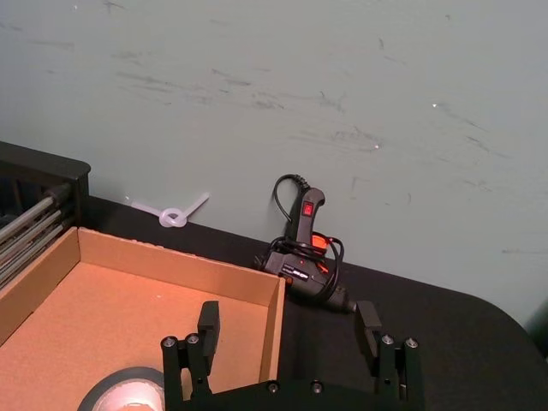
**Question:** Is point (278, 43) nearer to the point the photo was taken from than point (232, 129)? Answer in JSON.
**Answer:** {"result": true}

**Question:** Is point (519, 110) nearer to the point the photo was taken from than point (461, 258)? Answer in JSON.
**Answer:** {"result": true}

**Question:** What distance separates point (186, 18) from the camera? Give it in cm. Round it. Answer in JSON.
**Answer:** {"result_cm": 30}

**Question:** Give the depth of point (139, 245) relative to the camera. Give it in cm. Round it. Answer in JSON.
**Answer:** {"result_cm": 31}

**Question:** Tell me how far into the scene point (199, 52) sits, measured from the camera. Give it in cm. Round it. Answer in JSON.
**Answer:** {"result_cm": 32}

